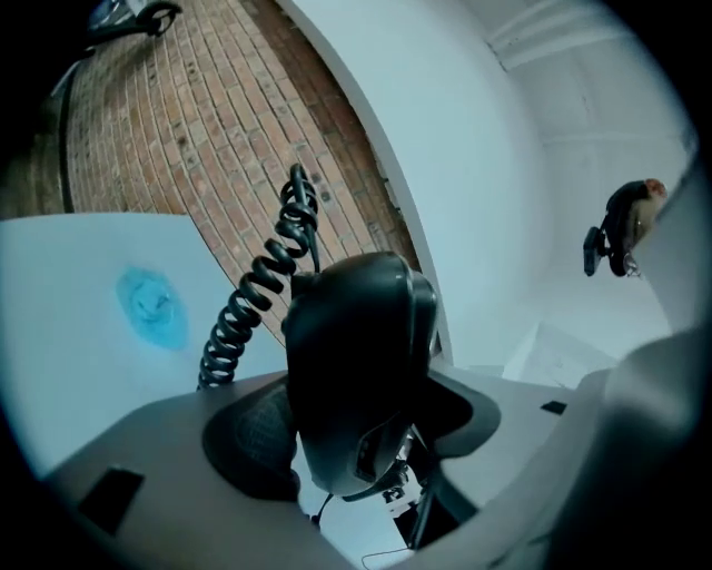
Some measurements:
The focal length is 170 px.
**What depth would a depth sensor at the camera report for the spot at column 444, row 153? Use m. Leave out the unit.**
0.449

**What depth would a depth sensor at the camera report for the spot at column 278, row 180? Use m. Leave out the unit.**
0.468

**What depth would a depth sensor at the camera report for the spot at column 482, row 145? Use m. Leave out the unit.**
0.476

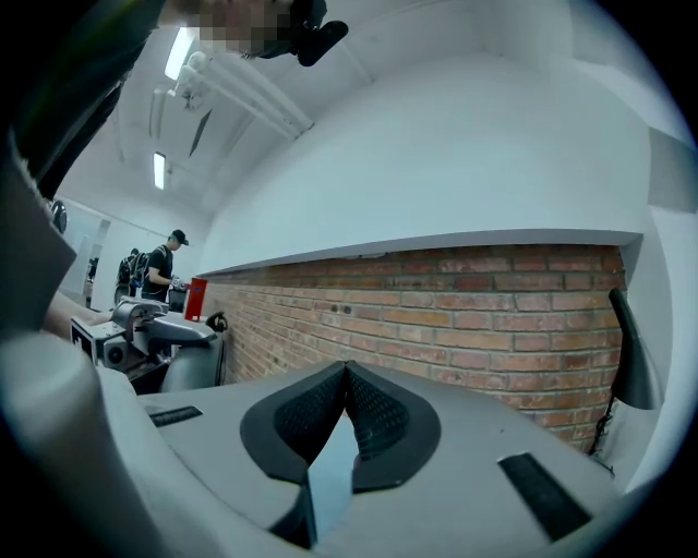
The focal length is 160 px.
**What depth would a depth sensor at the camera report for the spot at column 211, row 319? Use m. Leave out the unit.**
1.070

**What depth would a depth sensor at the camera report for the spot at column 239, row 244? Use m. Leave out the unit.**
1.238

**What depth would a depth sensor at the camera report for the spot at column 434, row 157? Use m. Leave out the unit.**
0.419

